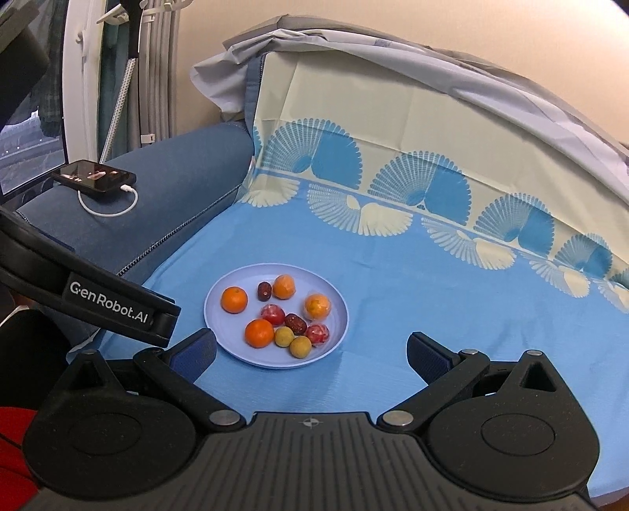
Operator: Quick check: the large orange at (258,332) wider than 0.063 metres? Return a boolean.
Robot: false
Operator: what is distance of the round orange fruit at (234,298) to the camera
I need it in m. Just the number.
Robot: 0.401
